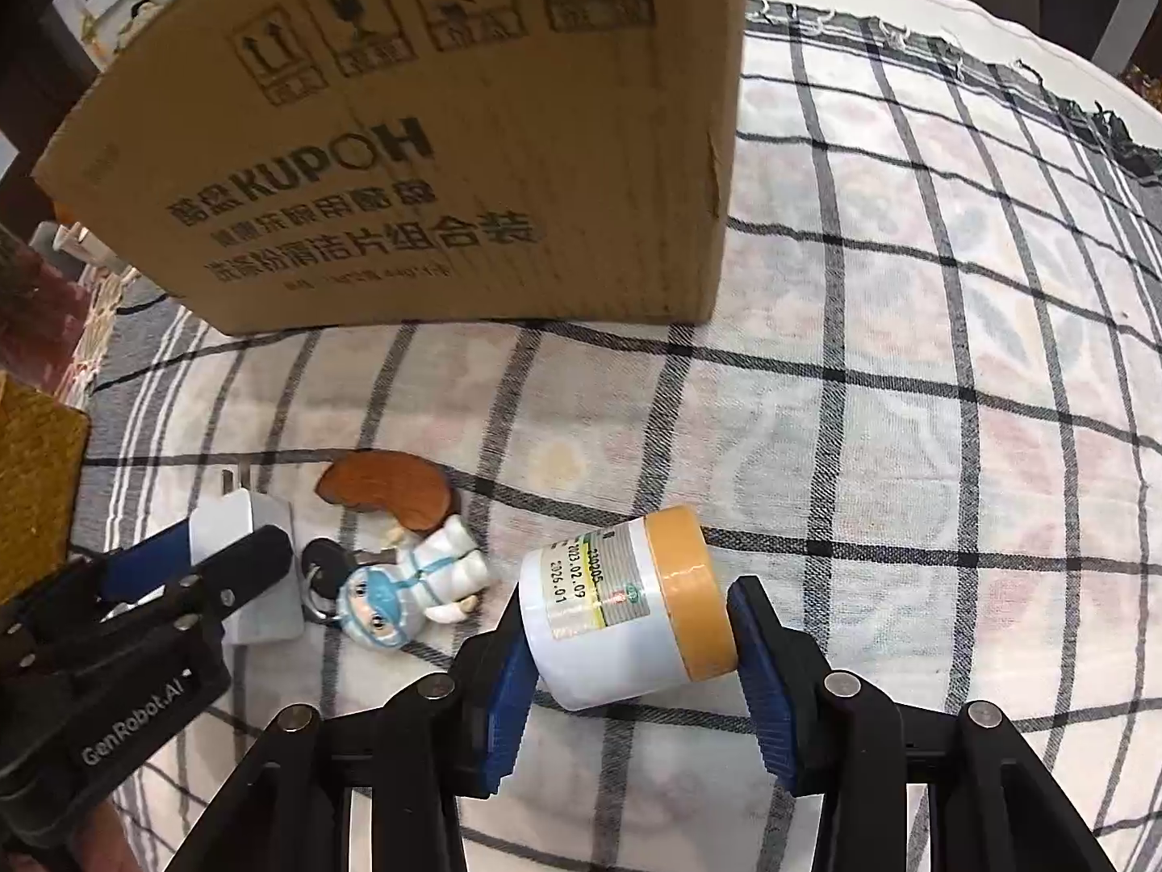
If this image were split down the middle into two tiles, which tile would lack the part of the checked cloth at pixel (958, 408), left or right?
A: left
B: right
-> A
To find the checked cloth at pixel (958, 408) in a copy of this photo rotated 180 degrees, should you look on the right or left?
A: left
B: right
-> A
